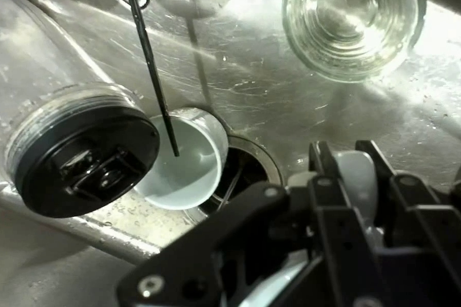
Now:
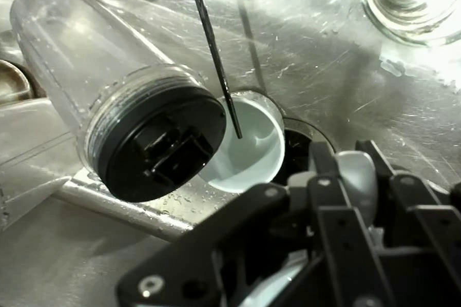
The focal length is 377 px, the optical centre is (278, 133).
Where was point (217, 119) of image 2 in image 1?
[149, 138]
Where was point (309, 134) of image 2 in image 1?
[254, 153]
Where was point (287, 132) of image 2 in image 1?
[232, 150]
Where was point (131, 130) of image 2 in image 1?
[49, 147]
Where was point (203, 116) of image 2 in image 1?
[131, 136]
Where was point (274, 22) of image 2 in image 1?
[222, 42]
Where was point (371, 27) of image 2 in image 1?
hidden
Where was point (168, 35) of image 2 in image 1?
[116, 48]
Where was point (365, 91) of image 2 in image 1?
[308, 115]
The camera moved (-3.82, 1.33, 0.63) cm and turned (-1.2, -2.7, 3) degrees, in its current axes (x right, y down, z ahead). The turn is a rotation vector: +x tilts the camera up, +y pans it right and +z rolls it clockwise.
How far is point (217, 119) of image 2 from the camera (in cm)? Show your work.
In image 1: (149, 138)
Lens distortion: small
Corrected for the turn = (149, 138) rotated by (1.2, 2.7, -3) degrees = (169, 136)
Disparity in x = 169 - 217 = -48 px
Pixels from centre = 169 - 278 = -109 px
Depth = (focal length × move right - pixels from centre × move ahead) / disparity = (377 × (-3.82) - (-109) × 0.63) / (-48) = (-1440.14 - (-68.67)) / (-48) = -1371.47 / (-48) = 28.6 cm
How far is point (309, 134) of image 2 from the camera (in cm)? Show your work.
In image 1: (254, 153)
Lens distortion: small
Corrected for the turn = (254, 153) rotated by (1.2, 2.7, -3) degrees = (273, 146)
Disparity in x = 273 - 309 = -36 px
Pixels from centre = 273 - 278 = -5 px
Depth = (focal length × move right - pixels from centre × move ahead) / disparity = (377 × (-3.82) - (-5) × 0.63) / (-36) = (-1440.14 - (-3.15)) / (-36) = -1436.99 / (-36) = 39.9 cm
